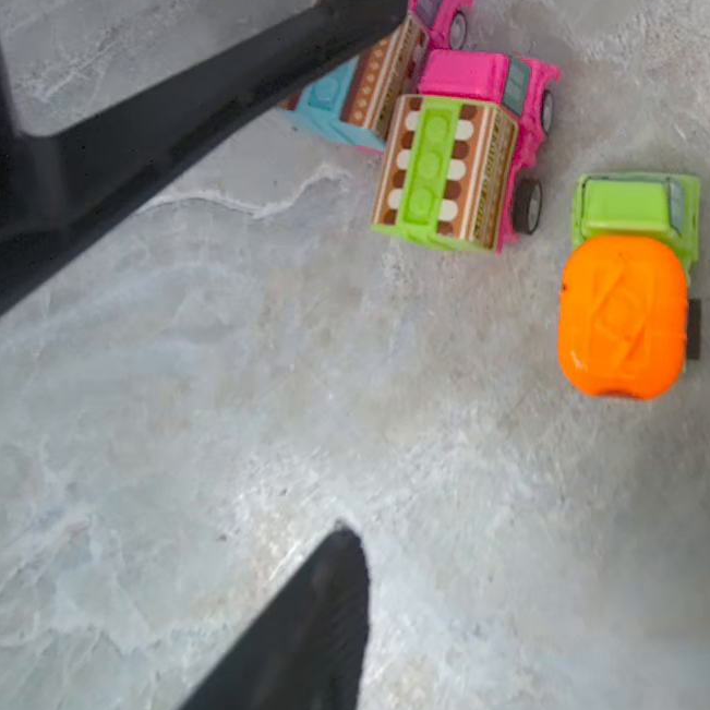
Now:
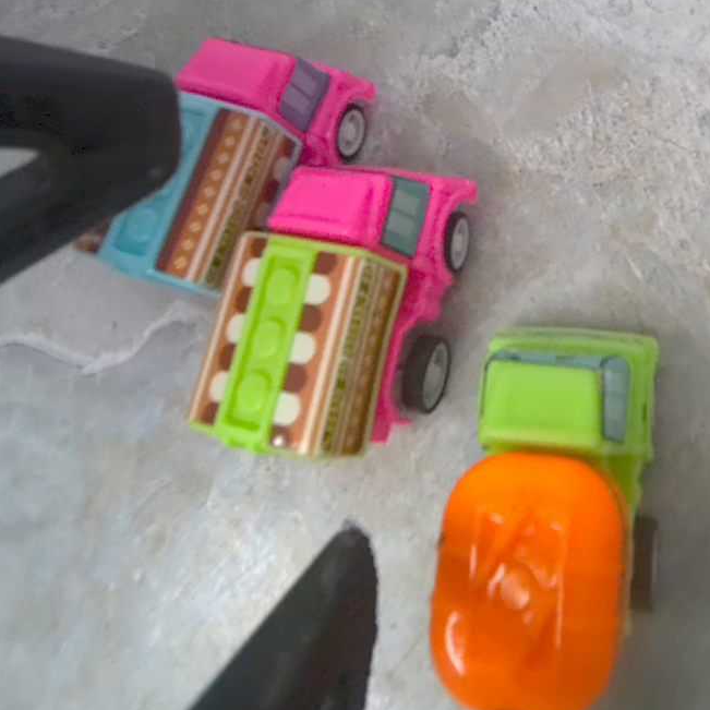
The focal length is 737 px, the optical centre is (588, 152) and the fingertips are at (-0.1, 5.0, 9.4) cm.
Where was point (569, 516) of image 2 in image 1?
[653, 270]
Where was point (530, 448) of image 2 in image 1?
[621, 232]
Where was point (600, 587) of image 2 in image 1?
[674, 313]
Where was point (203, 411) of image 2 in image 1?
[385, 217]
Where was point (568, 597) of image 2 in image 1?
[654, 318]
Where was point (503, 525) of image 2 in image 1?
[608, 275]
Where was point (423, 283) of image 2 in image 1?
[527, 137]
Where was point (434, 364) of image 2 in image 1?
[534, 200]
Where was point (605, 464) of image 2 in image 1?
[674, 243]
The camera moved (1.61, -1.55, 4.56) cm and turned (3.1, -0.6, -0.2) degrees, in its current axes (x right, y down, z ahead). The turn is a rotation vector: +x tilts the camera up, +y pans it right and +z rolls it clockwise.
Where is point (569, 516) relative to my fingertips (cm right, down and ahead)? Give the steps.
Same point in image 1: (653, 270)
Lens distortion: small
Corrected for the turn = (653, 270) rotated by (-3.1, 0.6, 0.2) degrees = (661, 312)
Shift in y = 312 - 516 = -204 px
Pixels from centre = 312 - 152 = 160 px
Depth = (focal length × move down - pixels from centre × move ahead) / shift = (737 × (-1.55) - 160 × 4.56) / (-204) = (-1142.35 - 729.6) / (-204) = -1871.95 / (-204) = 9.2 cm
Right of the camera ≈ -0.2 cm
Down from the camera ≈ 4.3 cm
From the fingertips = (right, down, depth) - fingertips = (-0.2, 4.3, 9.2) - (-0.1, 5.0, 9.4) = (-0.1, -0.7, -0.2) cm
If I closed now, would that point be between the fingertips? yes
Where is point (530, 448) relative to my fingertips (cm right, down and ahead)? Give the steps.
Same point in image 1: (621, 232)
Lens distortion: small
Corrected for the turn = (621, 232) rotated by (-3.1, 0.6, 0.2) degrees = (629, 273)
Shift in y = 273 - 448 = -175 px
Pixels from centre = 273 - 152 = 121 px
Depth = (focal length × move down - pixels from centre × move ahead) / shift = (737 × (-1.55) - 121 × 4.56) / (-175) = (-1142.35 - 551.76) / (-175) = -1694.11 / (-175) = 9.7 cm
Right of the camera ≈ -0.7 cm
Down from the camera ≈ 3.6 cm
From the fingertips = (right, down, depth) - fingertips = (-0.7, 3.6, 9.7) - (-0.1, 5.0, 9.4) = (-0.6, -1.4, 0.3) cm
If I closed now, would that point be between the fingertips? maybe
